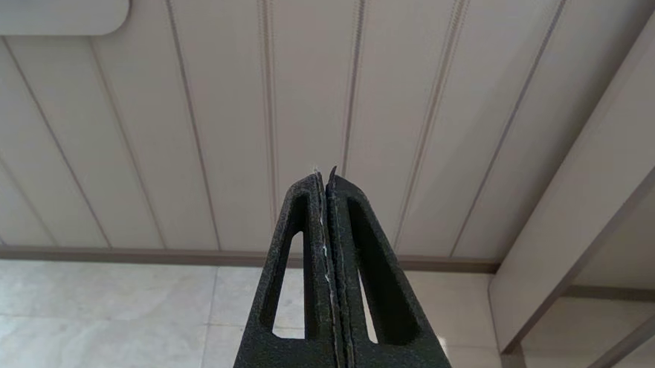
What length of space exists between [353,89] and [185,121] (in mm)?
259

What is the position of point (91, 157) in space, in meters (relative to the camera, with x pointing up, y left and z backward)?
(0.045, 0.397, -0.765)

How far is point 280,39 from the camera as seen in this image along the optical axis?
2.051 feet

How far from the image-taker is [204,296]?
37.18 inches

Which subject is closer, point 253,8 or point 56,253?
point 253,8

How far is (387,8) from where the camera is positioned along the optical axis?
602 mm

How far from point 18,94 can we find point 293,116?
0.407 meters

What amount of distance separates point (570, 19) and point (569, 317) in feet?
2.123

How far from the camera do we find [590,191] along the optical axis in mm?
677

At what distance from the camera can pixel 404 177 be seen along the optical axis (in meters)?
0.828

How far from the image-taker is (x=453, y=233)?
0.950 metres

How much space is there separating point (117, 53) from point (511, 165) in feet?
2.062

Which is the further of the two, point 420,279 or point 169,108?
point 420,279

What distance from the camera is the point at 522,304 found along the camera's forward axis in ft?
2.784

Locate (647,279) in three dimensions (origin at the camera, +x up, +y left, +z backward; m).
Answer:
(-0.200, -0.662, -1.041)

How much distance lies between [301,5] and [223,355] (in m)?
0.634

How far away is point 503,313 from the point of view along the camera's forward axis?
36.56 inches

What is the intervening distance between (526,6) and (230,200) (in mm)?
545

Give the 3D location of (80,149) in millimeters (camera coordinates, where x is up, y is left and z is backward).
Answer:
(57, 408, -750)

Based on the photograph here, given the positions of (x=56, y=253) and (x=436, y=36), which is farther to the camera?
(x=56, y=253)

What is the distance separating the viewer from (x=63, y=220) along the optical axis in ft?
2.905
